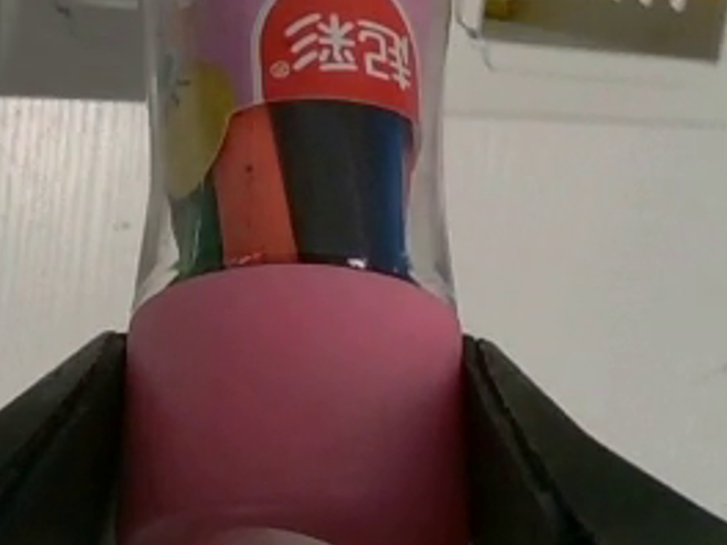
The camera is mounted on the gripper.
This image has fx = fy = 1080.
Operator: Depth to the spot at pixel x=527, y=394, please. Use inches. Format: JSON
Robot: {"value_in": 4.7}
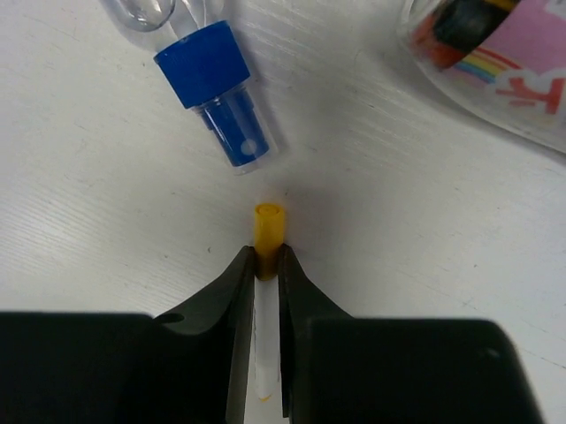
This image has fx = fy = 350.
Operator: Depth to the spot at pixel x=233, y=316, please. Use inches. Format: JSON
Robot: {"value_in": 3.1}
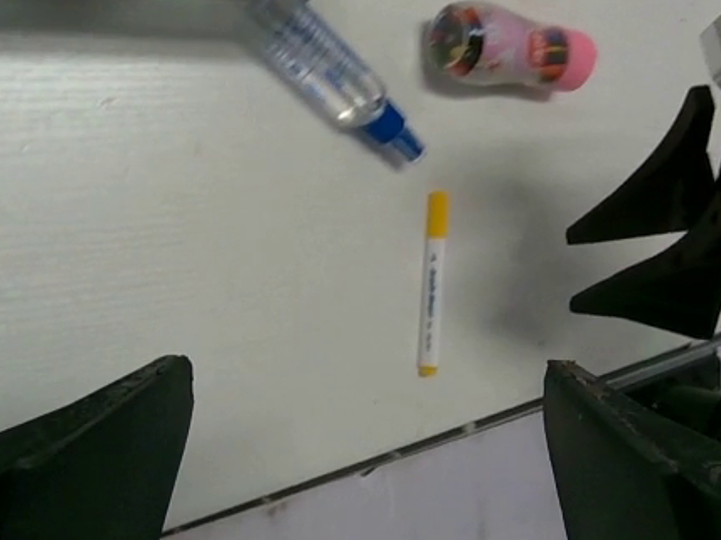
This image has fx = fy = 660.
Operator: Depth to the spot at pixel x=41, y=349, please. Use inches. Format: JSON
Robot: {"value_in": 12.6}
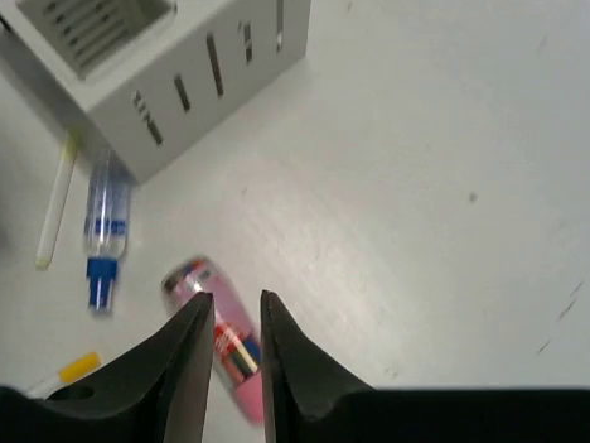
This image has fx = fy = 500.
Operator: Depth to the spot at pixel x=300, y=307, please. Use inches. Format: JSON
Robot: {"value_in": 15.2}
